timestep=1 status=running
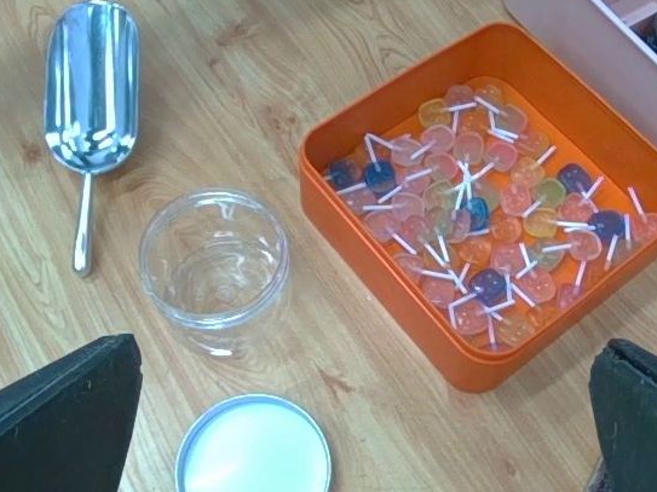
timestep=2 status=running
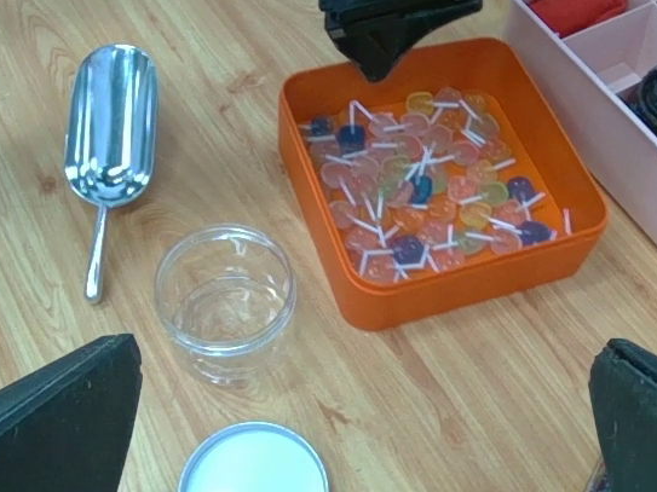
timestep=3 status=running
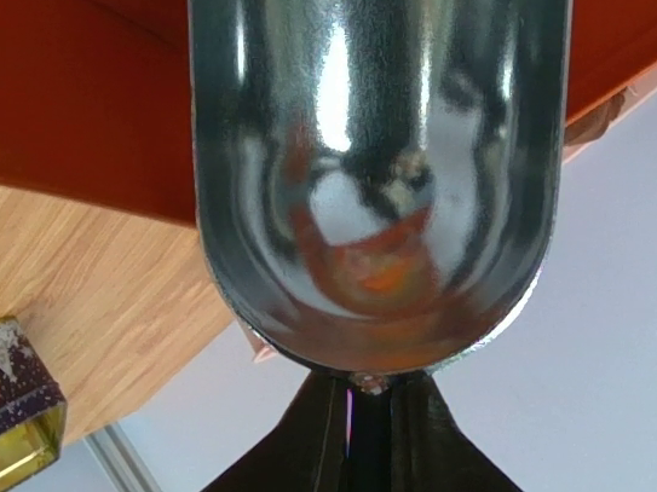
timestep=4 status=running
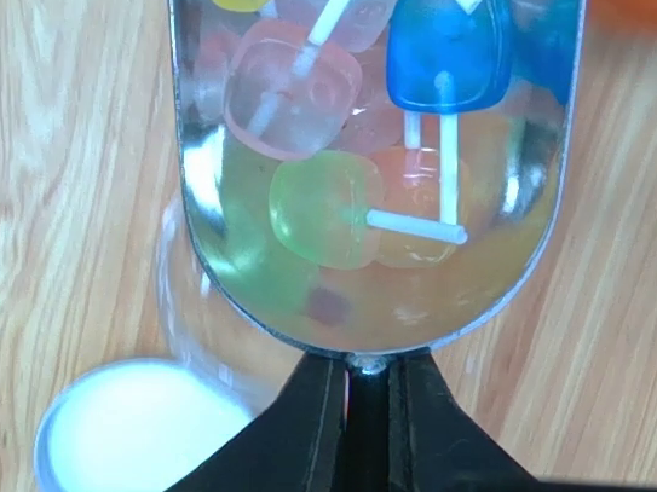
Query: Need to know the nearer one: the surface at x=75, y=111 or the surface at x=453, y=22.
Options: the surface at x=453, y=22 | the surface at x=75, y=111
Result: the surface at x=453, y=22
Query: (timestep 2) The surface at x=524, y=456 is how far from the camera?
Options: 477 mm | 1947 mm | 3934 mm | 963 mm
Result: 477 mm
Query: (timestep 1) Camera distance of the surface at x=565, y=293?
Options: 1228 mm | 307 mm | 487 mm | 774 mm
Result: 487 mm
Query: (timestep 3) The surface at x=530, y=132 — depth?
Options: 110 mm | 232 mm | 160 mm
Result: 110 mm
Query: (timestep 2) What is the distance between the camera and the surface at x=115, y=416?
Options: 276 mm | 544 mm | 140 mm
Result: 140 mm
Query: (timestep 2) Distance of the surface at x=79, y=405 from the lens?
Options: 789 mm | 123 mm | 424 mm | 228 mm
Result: 123 mm
